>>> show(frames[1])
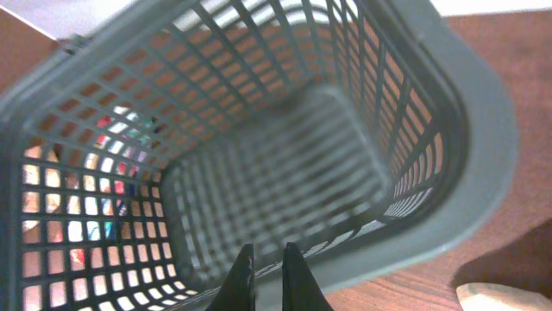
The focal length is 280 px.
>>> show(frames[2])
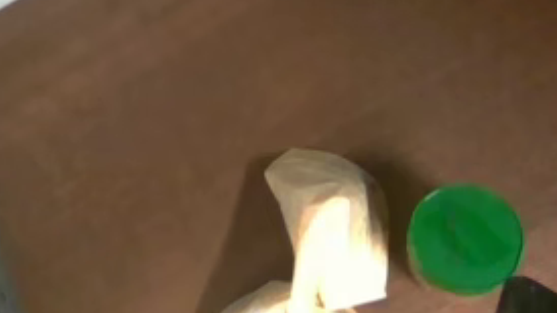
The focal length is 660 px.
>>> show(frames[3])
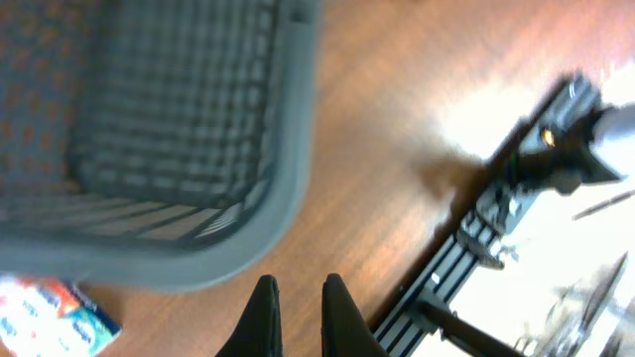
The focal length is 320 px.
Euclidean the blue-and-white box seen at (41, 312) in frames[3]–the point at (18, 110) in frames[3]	259 mm
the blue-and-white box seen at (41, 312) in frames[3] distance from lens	338 mm
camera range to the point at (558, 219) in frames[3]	488 mm
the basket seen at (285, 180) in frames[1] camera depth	439 mm
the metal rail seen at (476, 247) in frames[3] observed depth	449 mm
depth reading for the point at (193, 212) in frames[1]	482 mm
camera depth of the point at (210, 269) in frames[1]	442 mm
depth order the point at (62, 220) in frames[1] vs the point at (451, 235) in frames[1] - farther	the point at (62, 220) in frames[1]
